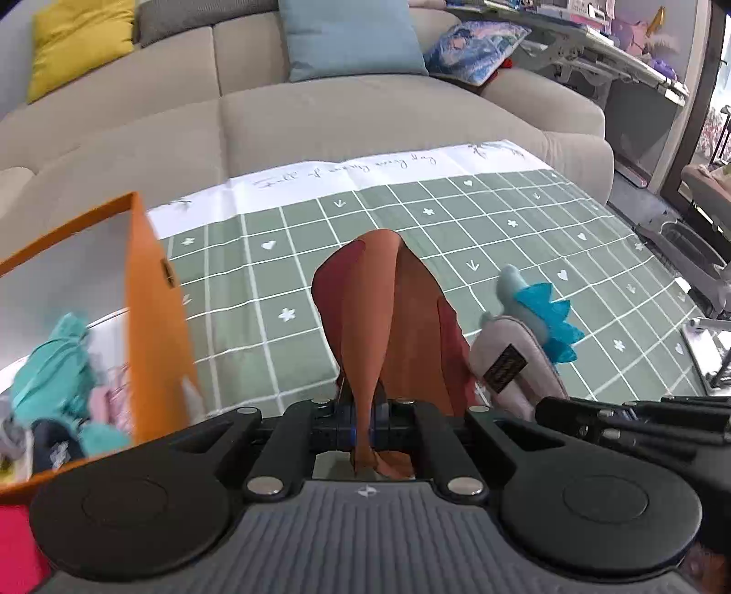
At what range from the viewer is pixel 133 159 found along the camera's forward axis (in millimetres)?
516

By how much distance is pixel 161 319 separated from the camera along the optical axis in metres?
0.185

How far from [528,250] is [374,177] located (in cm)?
21.8

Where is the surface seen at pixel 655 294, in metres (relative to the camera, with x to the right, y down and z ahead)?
(0.351, -0.013, 0.304)

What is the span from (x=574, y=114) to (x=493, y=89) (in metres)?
0.249

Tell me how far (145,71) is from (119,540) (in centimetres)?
117.4

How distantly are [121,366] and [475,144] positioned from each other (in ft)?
2.013

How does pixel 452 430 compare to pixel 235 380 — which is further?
pixel 235 380

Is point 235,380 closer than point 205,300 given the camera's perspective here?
Yes

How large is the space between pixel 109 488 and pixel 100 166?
776 mm

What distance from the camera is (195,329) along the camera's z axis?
26.7 cm

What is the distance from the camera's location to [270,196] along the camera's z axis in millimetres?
403

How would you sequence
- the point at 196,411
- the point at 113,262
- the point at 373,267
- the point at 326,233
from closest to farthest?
the point at 373,267 < the point at 196,411 < the point at 113,262 < the point at 326,233

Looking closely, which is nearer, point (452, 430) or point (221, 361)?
point (452, 430)

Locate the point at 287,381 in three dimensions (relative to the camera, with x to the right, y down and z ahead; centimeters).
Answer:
(-5.7, 5.6, 23.9)

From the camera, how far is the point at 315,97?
0.667m

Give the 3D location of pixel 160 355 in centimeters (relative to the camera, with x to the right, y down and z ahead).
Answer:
(-11.1, 2.7, 15.9)

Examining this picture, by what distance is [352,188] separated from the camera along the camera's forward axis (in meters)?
0.411

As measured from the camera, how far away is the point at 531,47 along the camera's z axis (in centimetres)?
94.0

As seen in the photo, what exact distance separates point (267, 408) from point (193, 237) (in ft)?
0.769

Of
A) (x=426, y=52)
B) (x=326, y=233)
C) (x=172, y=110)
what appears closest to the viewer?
(x=326, y=233)

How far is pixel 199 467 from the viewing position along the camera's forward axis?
0.059 m

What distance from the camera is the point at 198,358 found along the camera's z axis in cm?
24.8
